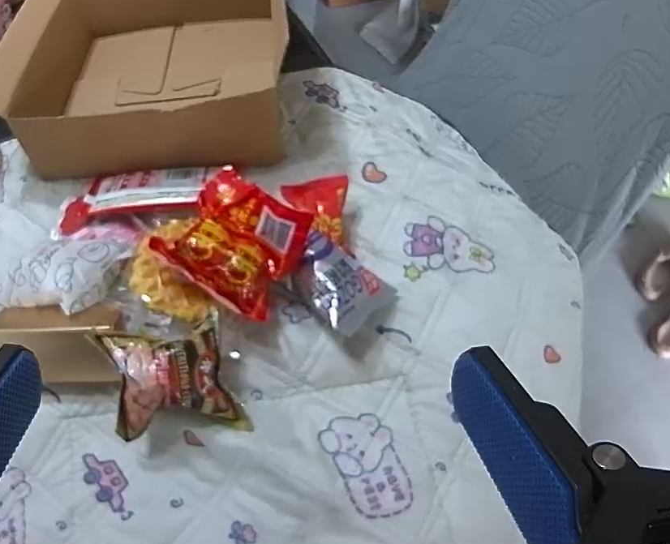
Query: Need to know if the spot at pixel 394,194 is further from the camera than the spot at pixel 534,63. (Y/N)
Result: N
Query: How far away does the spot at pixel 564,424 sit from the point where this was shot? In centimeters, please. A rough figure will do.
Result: The spot at pixel 564,424 sits about 9 cm away.
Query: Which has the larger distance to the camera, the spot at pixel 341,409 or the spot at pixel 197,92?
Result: The spot at pixel 197,92, it's more distant.
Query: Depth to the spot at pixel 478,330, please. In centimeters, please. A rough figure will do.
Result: I'd estimate 36 cm.
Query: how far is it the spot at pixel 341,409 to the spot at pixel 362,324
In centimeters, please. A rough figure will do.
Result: Roughly 6 cm in a straight line.
